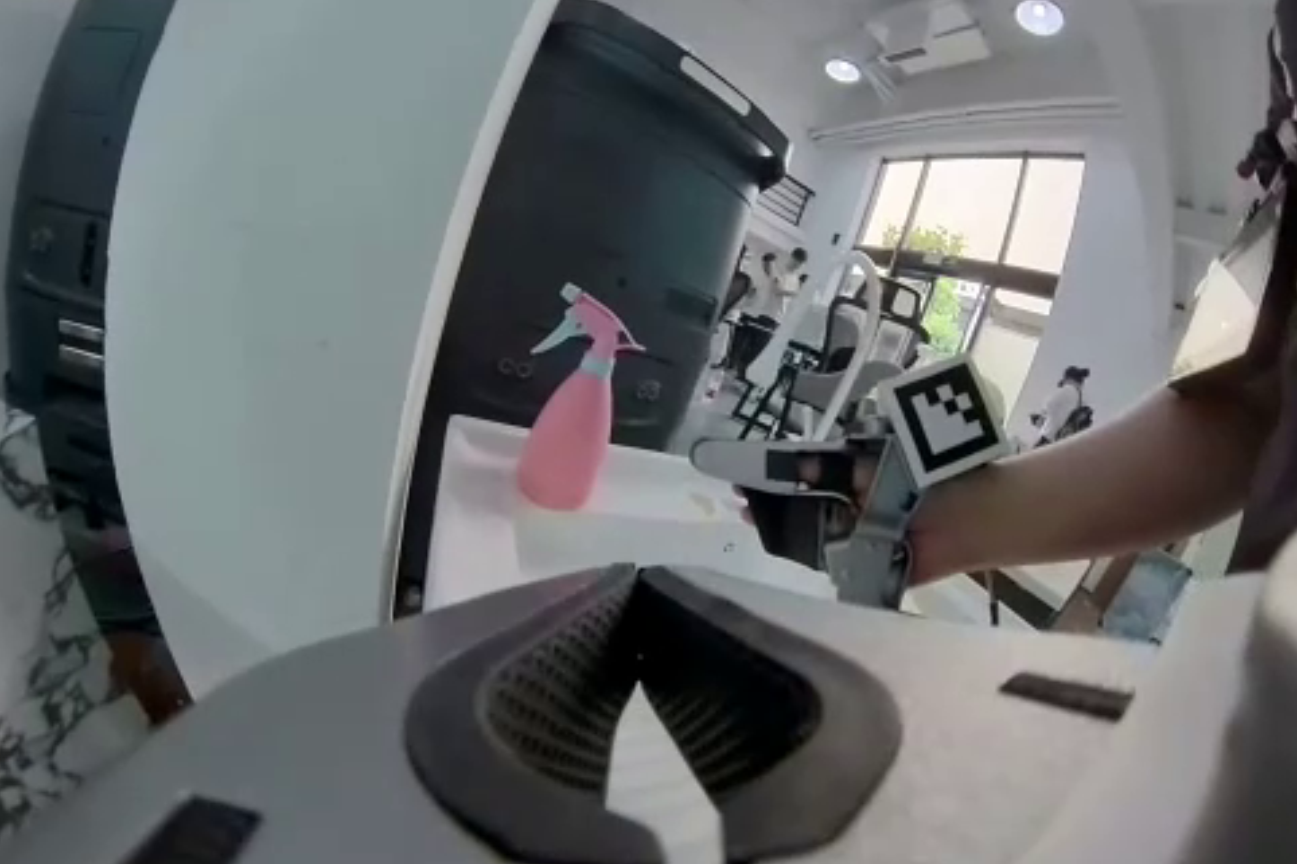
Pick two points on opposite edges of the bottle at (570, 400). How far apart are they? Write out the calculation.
Physical size ~ 20.4 cm
Edge pixels: (536, 505), (602, 306)
Size in the image = sqrt((602 - 536)**2 + (505 - 306)**2) = 210 px
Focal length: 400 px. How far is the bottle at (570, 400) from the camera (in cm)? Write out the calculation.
Depth = focal length * physical size / size in the image = 400 * 20.4 / 210 = 38.9 cm
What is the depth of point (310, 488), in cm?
21.5
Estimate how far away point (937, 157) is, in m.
4.662
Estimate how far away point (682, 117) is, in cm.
52.3
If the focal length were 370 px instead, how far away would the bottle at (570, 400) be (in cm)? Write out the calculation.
Depth = focal length * physical size / size in the image = 370 * 20.4 / 210 = 35.9 cm
